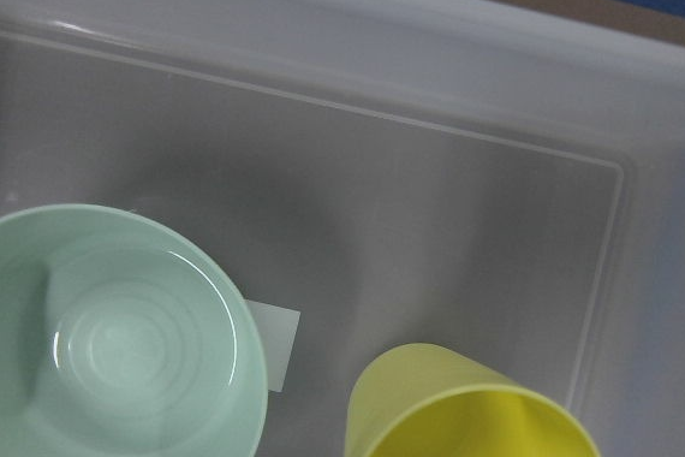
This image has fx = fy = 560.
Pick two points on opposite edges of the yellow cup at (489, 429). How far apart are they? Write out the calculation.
Real size ≈ 7.9 cm
Edge pixels: (346, 429), (583, 429)
Apparent size = 583 - 346 = 237 px
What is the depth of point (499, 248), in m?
0.237
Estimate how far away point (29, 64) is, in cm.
21.5
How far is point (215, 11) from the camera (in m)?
0.175
